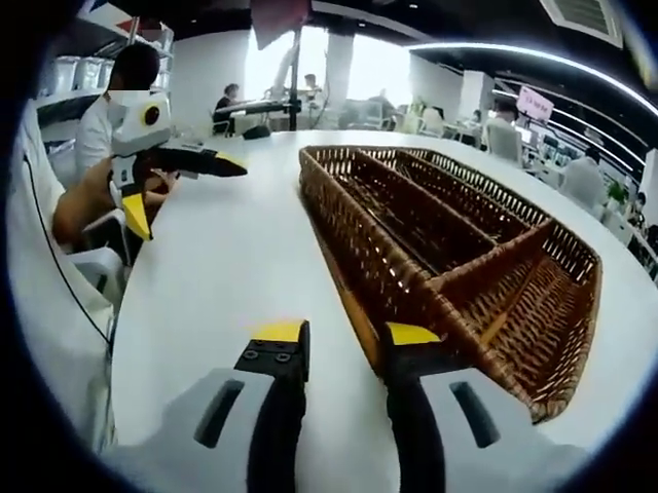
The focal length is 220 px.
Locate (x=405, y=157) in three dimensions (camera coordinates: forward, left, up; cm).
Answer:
(32.6, -10.4, 11.5)

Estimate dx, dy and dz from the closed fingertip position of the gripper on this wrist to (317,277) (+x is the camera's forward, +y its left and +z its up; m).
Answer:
(0.034, 0.029, 0.018)

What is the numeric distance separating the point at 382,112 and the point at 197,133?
9.893ft

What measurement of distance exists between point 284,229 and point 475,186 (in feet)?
0.960

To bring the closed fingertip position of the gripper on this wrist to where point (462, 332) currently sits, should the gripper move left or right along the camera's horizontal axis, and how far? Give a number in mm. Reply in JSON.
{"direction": "right", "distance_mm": 39}

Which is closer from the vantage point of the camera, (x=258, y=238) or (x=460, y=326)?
(x=460, y=326)

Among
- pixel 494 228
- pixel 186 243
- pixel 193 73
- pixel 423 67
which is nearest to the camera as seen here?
pixel 186 243

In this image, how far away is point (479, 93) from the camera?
3311mm

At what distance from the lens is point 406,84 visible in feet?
11.795

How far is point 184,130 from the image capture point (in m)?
2.494

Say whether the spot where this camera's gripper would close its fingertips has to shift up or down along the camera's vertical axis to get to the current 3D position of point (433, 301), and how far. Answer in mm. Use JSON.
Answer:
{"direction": "up", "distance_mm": 22}

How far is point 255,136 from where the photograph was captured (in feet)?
1.924

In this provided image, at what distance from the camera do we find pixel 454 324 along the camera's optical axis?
0.251ft

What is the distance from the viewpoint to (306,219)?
232mm

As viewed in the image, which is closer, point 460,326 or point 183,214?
point 460,326

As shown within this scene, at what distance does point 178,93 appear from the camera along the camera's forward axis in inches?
85.67

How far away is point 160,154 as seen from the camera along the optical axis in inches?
7.25

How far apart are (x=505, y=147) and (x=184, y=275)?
2.218m

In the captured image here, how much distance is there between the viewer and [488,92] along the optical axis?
327.0cm

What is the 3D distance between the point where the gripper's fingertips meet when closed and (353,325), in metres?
0.007

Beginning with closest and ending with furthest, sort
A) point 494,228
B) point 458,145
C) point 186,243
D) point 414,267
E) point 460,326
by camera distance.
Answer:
point 460,326 → point 414,267 → point 186,243 → point 494,228 → point 458,145

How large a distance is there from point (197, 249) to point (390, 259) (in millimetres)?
167

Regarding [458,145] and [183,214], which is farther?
[458,145]

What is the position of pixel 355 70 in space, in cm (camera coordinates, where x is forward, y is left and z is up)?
(321.5, -26.8, 292.3)

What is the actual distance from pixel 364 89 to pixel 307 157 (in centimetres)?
409.1

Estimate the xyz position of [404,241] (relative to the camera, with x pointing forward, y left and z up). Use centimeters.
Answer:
(19.7, -6.0, -1.2)

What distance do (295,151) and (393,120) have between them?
3.485 metres
